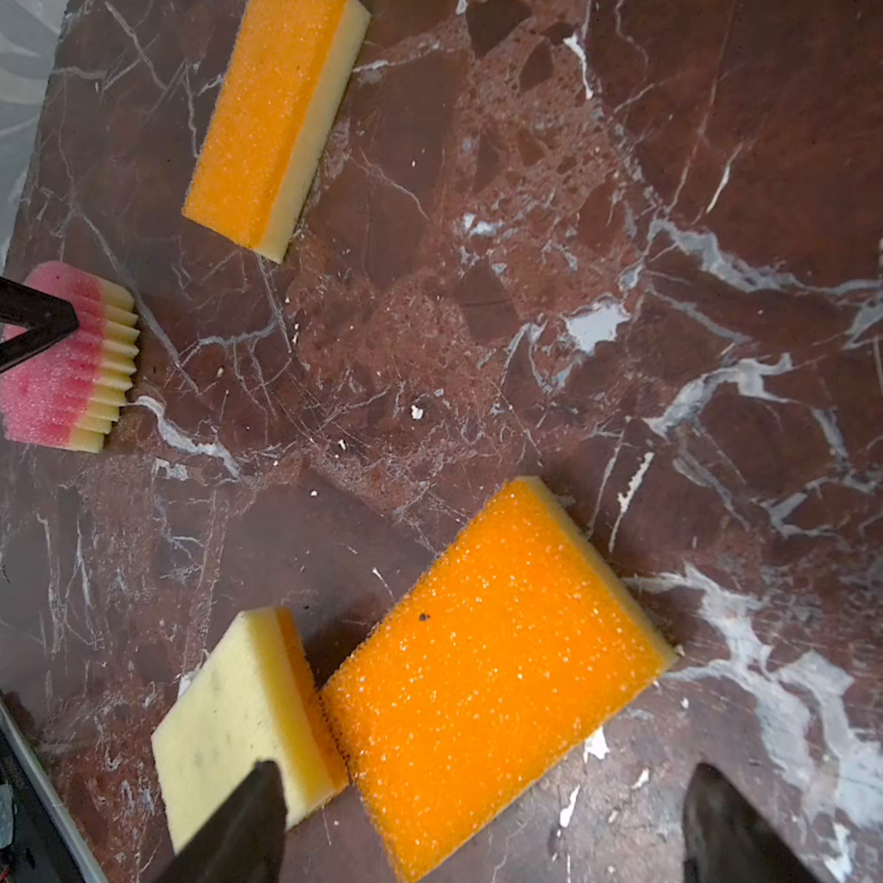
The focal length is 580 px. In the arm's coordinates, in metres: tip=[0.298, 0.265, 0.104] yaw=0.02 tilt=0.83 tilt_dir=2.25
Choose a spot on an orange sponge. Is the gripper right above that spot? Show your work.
Orange sponge: at (518, 643)
Going straight down, the gripper lands at: (638, 696)
Error right in the picture ≈ -0.037 m
Error up in the picture ≈ 0.010 m
Picture right, in the arm's axes = (cos(yaw), sin(yaw)) = (cos(0.02), sin(0.02)) = (1.000, 0.020)
Picture up, in the arm's axes = (-sin(yaw), cos(yaw)) = (-0.020, 1.000)
Move = error right * picture right + error up * picture up = -0.037 * (1.000, 0.020) + 0.010 * (-0.020, 1.000) = (-0.037, 0.009) m
New position = tip + move = (0.298, 0.265) + (-0.037, 0.009) = (0.261, 0.274) m
Length of the move = sqrt((-0.037)^2 + 0.009^2) = 0.038 m
Lined up (within 0.02 m)? 0.038 >= 0.02, so no
